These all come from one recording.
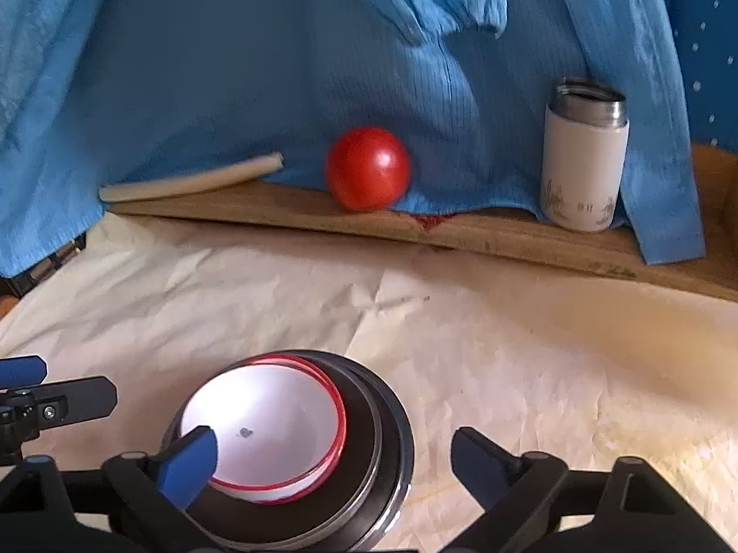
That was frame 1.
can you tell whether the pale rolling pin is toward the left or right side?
Left.

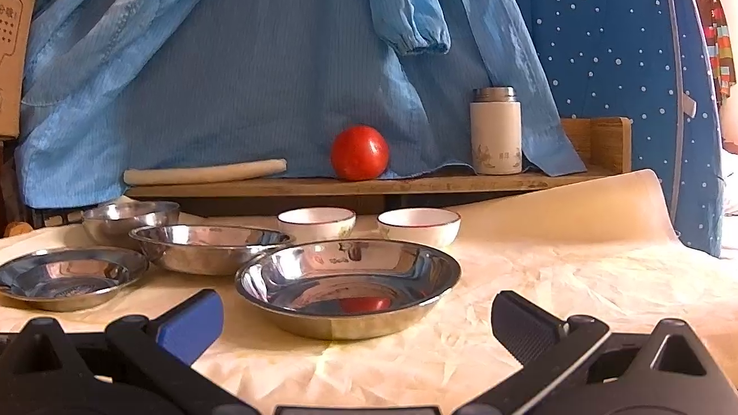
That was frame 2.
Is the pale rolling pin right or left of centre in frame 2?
Left.

